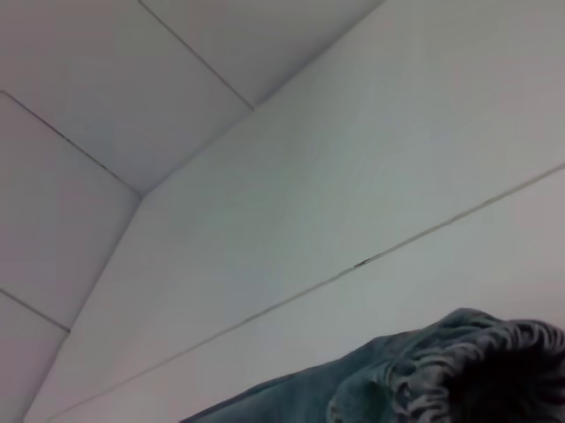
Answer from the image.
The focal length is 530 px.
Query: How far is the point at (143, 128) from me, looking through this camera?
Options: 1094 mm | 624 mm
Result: 1094 mm
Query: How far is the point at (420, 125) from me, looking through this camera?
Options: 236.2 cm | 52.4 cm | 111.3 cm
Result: 52.4 cm
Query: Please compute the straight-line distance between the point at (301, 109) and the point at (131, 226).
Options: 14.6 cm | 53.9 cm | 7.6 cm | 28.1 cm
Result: 53.9 cm
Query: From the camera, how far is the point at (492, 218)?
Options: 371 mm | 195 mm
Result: 371 mm
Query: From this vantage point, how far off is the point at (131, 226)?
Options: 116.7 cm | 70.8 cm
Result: 116.7 cm
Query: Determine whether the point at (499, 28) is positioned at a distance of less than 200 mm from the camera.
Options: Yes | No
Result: No
